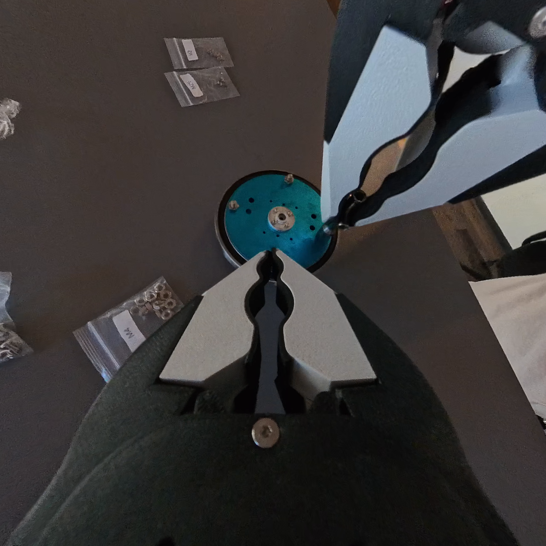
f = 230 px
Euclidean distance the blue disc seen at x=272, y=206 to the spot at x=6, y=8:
32.1 cm
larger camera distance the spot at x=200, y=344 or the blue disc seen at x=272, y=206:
The blue disc seen at x=272, y=206
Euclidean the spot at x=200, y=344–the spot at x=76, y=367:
12.3 cm
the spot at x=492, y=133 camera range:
7.7 cm
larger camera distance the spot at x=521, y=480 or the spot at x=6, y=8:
The spot at x=6, y=8
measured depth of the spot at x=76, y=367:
14.1 cm
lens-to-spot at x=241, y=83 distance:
24.1 cm
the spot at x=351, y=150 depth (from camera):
9.9 cm
